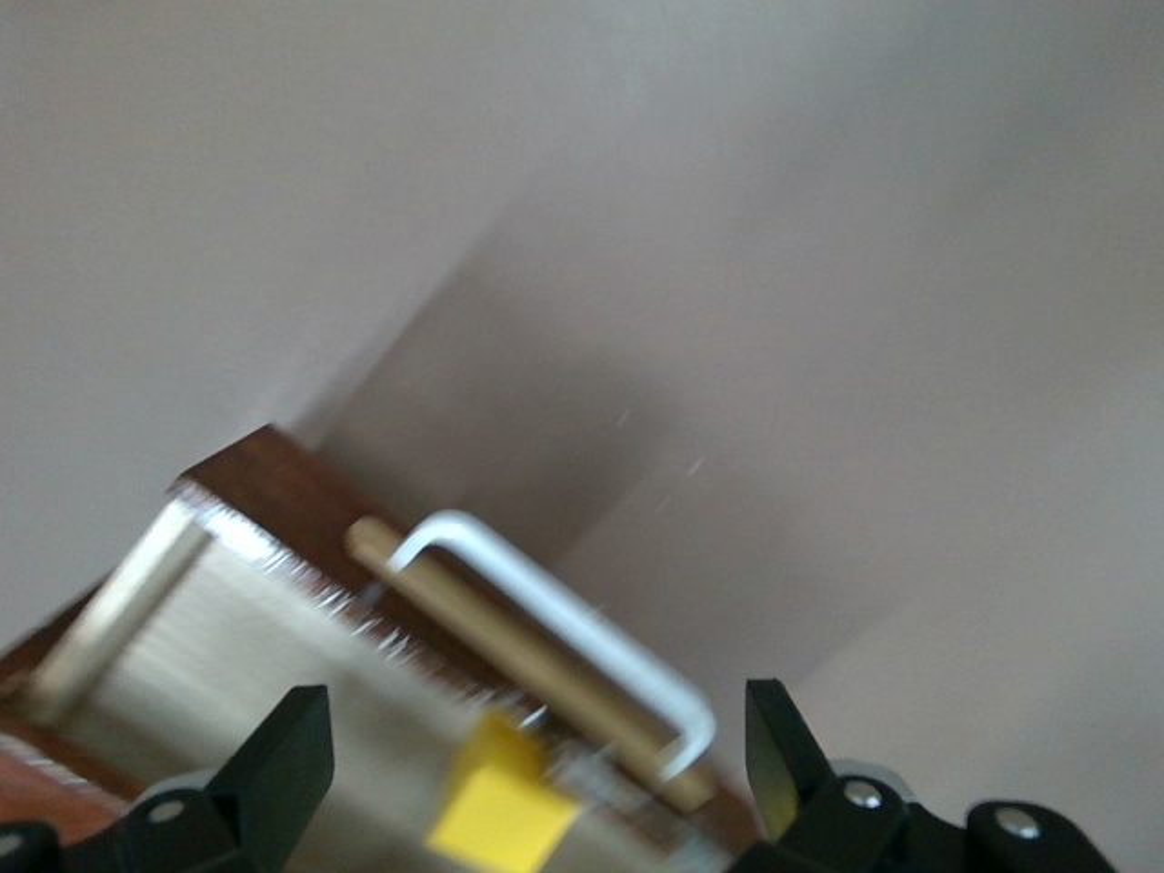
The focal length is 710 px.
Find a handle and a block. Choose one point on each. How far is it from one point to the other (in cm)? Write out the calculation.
Handle: at (562, 628), depth ≈ 31.2 cm
Block: at (501, 812), depth ≈ 29.3 cm
Offset across the image ≈ 7.7 cm
Depth offset = 31.2 - 29.3 = 1.9 cm
Straight-line distance = √(offset across the image² + depth offset²) = √(7.7² + 1.9²) = 7.9 cm
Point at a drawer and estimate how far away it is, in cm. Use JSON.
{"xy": [200, 635], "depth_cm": 33.3}
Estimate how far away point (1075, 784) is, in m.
0.50
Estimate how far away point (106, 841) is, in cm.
10.2
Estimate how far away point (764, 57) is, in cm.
36.6
